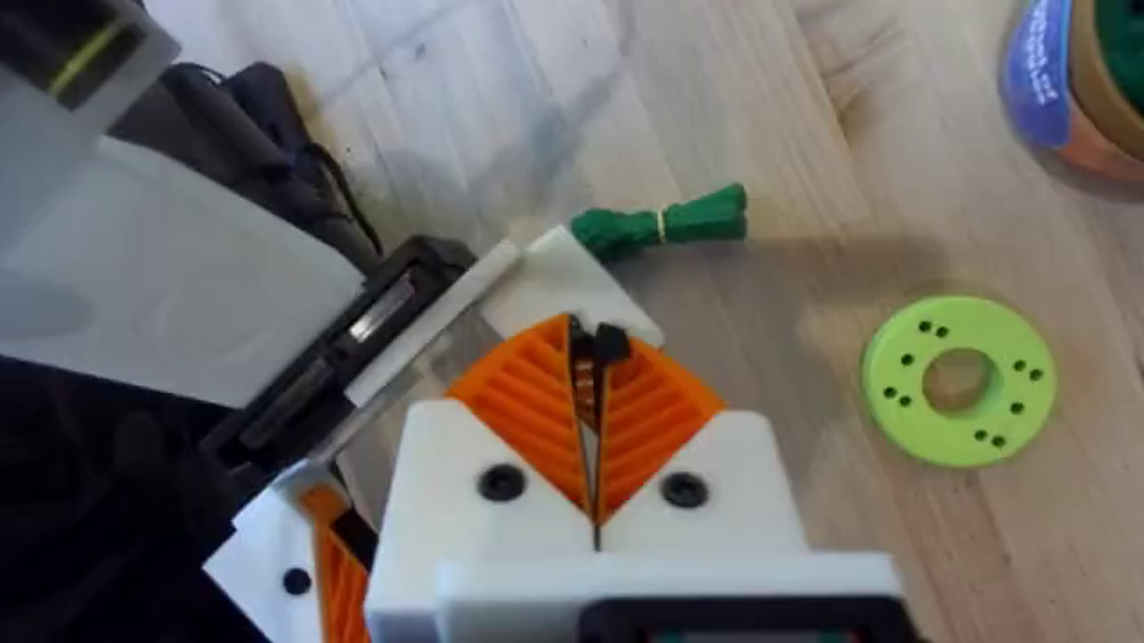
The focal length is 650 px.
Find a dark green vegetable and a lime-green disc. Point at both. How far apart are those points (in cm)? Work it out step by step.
Dark green vegetable: at (662, 225), depth ~ 34.6 cm
Lime-green disc: at (955, 379), depth ~ 34.8 cm
Gap across the image ~ 17.7 cm
Depth gap = 34.8 - 34.6 = 0.2 cm
Total distance = sqrt(gap across the image**2 + depth gap**2) = sqrt(17.7**2 + 0.2**2) = 17.7 cm
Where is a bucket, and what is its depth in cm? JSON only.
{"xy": [1073, 72], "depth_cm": 25.4}
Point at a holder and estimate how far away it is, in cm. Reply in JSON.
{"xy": [576, 268], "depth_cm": 21.0}
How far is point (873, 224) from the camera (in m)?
0.350
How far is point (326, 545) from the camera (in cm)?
22.6
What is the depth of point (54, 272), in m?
0.139
